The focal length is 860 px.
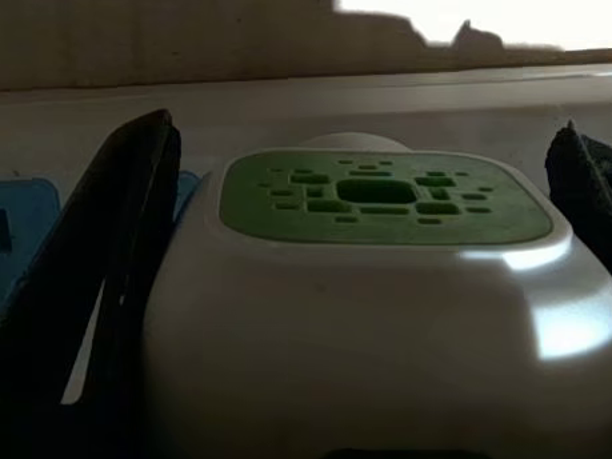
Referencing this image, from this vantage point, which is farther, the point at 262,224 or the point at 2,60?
the point at 2,60

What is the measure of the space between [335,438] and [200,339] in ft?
0.05

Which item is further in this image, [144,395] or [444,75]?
[444,75]

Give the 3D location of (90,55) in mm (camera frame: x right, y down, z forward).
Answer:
(-43, -35, 169)

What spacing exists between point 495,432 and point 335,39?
107mm

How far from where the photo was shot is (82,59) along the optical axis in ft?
0.56

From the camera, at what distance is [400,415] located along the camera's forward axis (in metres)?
0.07

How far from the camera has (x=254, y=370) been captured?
7.5 cm

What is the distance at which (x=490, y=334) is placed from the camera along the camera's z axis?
7.6 cm

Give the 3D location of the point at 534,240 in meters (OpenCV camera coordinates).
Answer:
(0.022, 0.001, 0.083)

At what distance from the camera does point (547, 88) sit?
0.16 metres

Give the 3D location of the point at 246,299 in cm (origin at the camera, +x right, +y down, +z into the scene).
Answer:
(-0.5, 0.6, 7.7)

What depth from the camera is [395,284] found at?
7.8 centimetres

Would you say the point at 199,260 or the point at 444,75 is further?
the point at 444,75

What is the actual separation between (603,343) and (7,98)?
0.13 metres

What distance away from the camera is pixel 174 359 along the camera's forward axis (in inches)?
3.05

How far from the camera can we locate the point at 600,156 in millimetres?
110

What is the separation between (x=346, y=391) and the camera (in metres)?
0.07

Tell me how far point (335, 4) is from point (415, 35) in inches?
0.65

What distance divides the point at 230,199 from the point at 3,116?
0.290 ft

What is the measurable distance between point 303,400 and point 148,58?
4.35 inches
